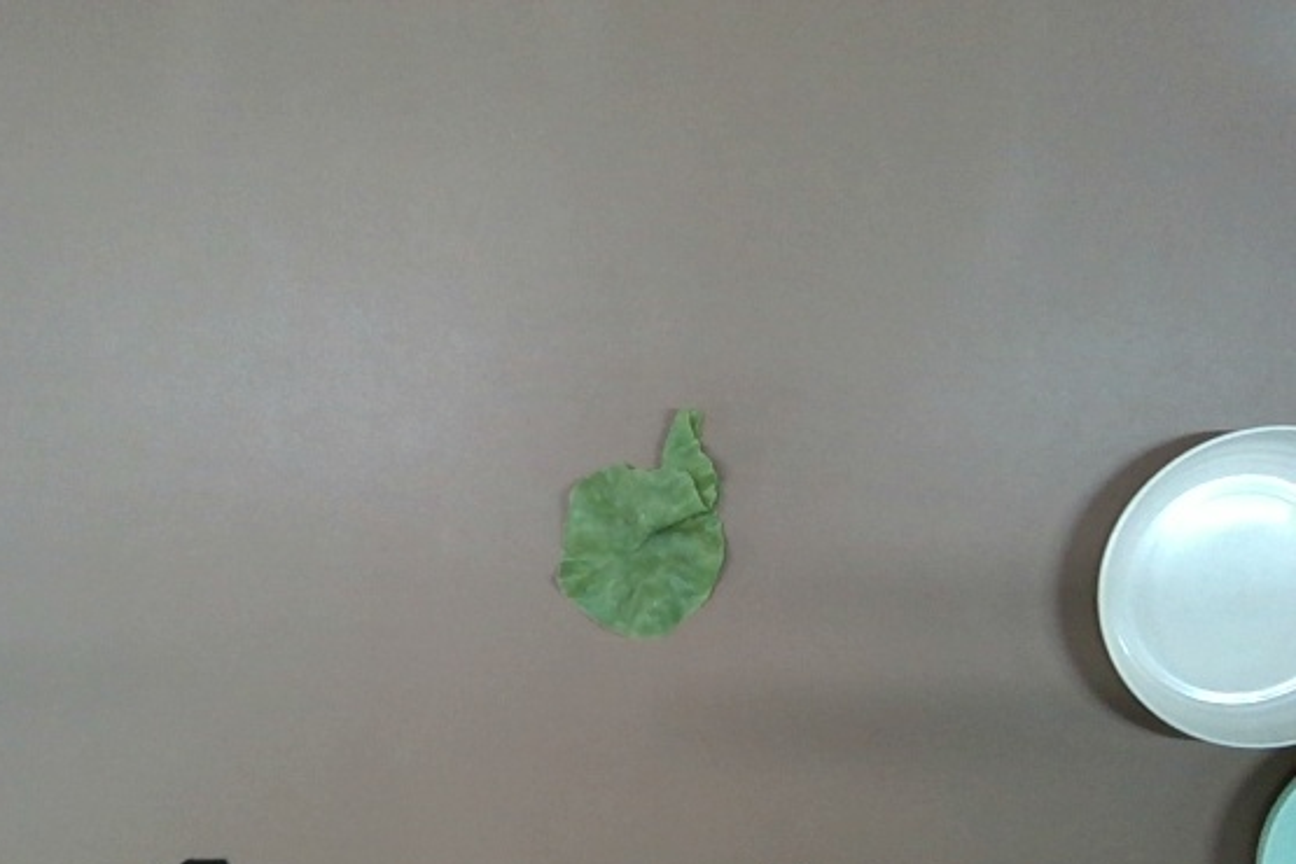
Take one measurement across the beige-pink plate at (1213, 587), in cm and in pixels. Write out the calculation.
Real size ≈ 17.6 cm
Edges: (1195, 449), (1195, 736)
Size in pixels = 736 - 449 = 287 px
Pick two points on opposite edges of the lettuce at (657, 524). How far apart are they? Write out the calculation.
Real size ≈ 10.3 cm
Edges: (563, 524), (722, 524)
Size in pixels = 722 - 563 = 159 px
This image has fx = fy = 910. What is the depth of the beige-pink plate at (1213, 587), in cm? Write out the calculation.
Distance = focal length × real size / size in pixels = 910 × 17.6 / 287 = 55.8 cm
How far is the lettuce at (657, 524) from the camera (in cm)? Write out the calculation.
Distance = focal length × real size / size in pixels = 910 × 10.3 / 159 = 58.9 cm
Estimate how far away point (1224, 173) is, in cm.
54.6
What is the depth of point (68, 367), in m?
0.605
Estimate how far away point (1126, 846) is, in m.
0.592
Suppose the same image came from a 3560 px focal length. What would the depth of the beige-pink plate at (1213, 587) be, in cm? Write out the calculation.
Distance = focal length × real size / size in pixels = 3560 × 17.6 / 287 = 218.3 cm
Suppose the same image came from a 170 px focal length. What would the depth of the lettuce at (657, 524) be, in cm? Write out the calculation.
Distance = focal length × real size / size in pixels = 170 × 10.3 / 159 = 11.0 cm
